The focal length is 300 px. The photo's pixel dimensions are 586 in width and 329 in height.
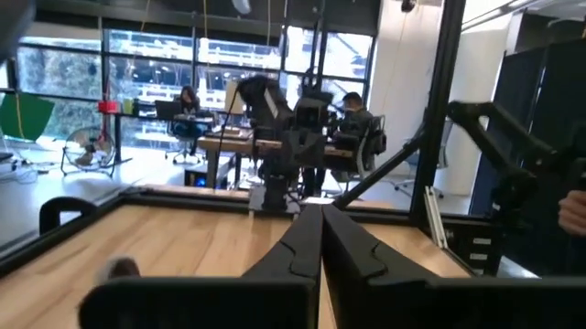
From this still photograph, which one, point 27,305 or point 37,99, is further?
point 37,99

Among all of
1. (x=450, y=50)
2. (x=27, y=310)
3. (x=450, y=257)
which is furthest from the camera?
(x=450, y=50)

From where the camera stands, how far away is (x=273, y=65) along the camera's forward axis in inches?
163.32

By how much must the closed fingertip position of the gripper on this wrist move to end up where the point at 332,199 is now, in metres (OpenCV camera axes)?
(0.090, 0.067, 0.681)

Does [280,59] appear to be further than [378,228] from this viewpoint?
Yes

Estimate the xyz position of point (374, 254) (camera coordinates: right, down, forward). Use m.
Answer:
(0.018, 0.020, 0.068)

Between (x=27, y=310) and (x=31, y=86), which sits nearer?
(x=27, y=310)

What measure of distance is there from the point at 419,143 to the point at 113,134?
413.6 centimetres

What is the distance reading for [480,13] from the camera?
345.1 cm

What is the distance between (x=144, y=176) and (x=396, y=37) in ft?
11.883

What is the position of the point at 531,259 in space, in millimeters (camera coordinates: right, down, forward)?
(1807, 702, 2240)

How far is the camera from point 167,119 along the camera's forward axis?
369.5 cm

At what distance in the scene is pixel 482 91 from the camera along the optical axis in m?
3.482

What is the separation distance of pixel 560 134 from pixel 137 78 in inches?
186.09

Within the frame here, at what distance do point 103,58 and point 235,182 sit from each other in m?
3.011

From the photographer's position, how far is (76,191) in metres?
3.036

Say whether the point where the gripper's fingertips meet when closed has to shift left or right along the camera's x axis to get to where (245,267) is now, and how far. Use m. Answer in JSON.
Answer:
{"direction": "left", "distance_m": 0.092}

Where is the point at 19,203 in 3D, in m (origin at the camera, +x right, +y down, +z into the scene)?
(-2.444, 0.320, 2.606)

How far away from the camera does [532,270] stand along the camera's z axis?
2225mm

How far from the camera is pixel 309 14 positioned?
4.034 metres

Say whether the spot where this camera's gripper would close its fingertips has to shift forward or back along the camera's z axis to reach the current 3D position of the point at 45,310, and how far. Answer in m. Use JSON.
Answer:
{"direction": "forward", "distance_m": 0.245}

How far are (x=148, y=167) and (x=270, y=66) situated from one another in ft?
6.924

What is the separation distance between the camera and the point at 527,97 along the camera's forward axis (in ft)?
7.774

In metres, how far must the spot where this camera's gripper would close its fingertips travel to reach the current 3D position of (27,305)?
0.444

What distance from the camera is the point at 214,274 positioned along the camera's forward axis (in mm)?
463

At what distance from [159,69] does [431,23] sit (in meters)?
3.743

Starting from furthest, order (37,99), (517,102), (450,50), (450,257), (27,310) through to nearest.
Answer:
(37,99), (517,102), (450,50), (450,257), (27,310)
